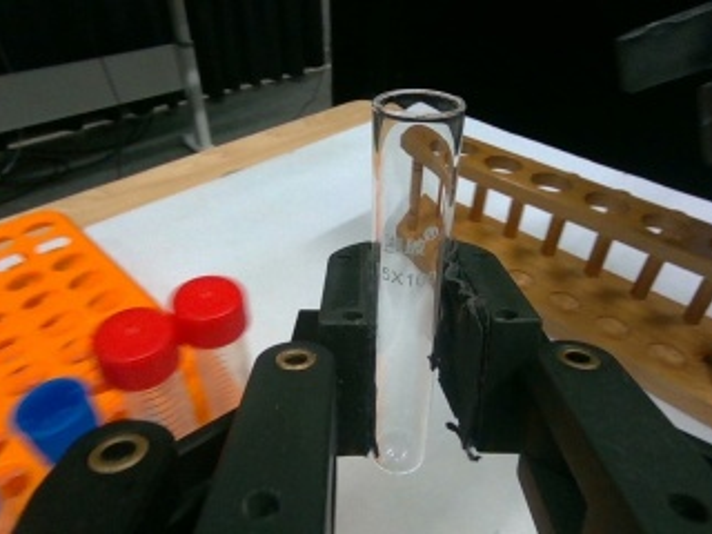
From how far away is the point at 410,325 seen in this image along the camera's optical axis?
3.42 inches

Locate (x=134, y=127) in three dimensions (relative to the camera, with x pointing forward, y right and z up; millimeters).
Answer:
(2008, -916, 577)

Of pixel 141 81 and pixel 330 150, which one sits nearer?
pixel 330 150

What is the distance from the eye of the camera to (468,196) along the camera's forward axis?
41.1 cm

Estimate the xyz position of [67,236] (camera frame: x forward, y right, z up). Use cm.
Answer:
(28.3, -16.8, 1.8)

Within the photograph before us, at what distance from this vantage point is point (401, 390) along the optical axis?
98 mm

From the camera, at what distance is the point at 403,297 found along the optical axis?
83mm

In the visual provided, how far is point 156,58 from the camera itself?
1.600m

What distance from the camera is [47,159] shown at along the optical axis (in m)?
1.779

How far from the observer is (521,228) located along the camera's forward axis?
374 mm

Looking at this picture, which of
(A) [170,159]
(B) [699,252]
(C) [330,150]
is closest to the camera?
(B) [699,252]

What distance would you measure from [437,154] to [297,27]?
2.563 metres

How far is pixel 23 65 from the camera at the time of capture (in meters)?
1.595

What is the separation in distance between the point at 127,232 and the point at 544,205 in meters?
0.294

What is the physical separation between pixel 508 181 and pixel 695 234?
91 mm

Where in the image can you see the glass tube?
[414, 277]

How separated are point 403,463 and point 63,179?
189.6cm

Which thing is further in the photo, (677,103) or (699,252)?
(677,103)
